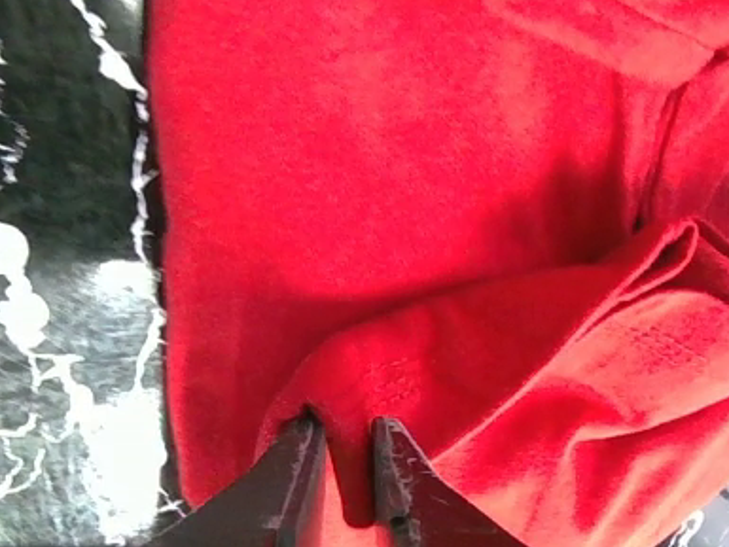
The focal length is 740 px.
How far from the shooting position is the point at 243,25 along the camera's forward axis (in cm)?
12.8

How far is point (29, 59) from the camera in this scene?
12.0 cm

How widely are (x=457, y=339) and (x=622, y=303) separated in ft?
0.142

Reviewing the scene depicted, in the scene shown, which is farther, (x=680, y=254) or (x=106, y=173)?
(x=680, y=254)

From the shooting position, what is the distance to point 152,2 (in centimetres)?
12.4

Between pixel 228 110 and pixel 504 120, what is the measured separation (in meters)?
0.060

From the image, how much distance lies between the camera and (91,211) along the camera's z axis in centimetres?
13.9

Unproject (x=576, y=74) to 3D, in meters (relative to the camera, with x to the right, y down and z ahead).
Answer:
(0.045, -0.042, 0.160)

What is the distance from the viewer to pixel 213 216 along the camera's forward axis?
145 millimetres

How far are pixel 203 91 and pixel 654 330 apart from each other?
126mm

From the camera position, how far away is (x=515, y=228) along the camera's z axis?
0.177 m

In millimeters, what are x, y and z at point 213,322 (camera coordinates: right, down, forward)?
(-32, 11, 158)

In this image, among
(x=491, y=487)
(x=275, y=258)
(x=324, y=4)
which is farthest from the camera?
(x=491, y=487)

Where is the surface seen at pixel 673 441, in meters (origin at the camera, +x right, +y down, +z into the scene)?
(0.094, 0.051, 0.220)

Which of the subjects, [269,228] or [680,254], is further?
[680,254]

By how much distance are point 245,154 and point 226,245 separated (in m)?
0.020

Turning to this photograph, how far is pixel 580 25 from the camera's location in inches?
5.91

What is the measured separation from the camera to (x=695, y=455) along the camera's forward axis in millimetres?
224

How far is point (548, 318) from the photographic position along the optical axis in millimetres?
165

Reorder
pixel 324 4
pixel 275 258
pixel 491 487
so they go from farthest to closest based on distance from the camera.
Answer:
pixel 491 487 > pixel 275 258 > pixel 324 4

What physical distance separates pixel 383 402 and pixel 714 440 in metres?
0.126

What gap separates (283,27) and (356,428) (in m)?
0.077

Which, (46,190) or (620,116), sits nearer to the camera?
(46,190)
